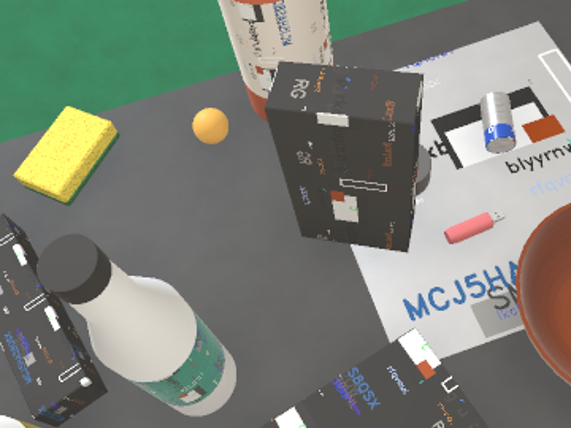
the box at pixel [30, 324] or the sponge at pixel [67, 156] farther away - The sponge.
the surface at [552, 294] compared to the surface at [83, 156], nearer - The surface at [552, 294].
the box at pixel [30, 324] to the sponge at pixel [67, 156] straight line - 17.1 centimetres.
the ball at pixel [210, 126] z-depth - 57.6 centimetres.
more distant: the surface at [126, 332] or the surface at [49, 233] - The surface at [49, 233].
